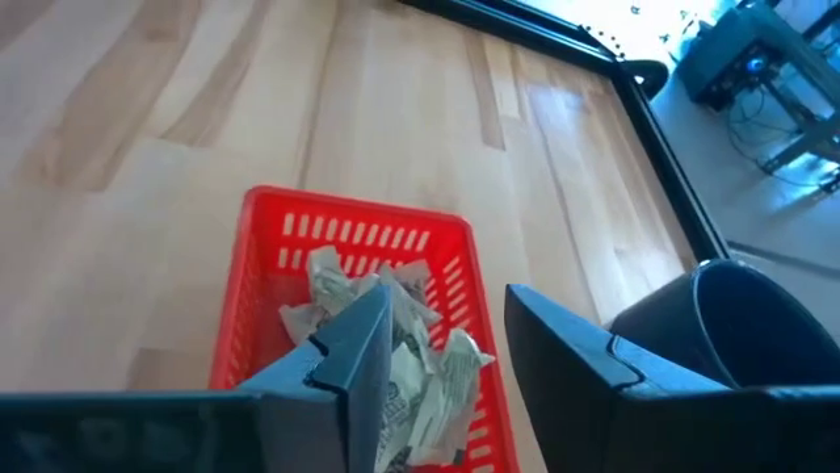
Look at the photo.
Of the dark blue mug at <715, 322> and the red bin at <269, 284>, the object located farther from the end-effector's fingertips is the dark blue mug.
Horizontally in the image, the black frame rail at <656, 138> is, relative to the red bin at <269, 284>, to the right.
toward the red bin at <269, 284>, the camera-relative depth direction for the black frame rail at <656, 138>: closer
Toward the red bin at <269, 284>, the black frame rail at <656, 138> must move in the image in this vertical direction: down.
